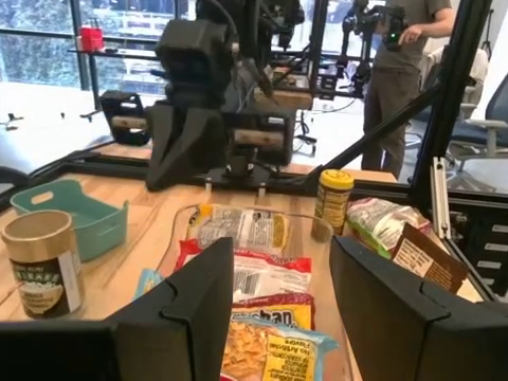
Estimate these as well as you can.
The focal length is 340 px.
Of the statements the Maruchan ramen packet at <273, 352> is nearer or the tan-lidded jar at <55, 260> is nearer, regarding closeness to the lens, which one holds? The Maruchan ramen packet is nearer
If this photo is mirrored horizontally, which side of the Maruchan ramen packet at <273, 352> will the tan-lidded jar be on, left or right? Right
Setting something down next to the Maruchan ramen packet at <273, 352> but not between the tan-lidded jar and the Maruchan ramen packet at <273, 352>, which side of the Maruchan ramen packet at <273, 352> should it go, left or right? Right
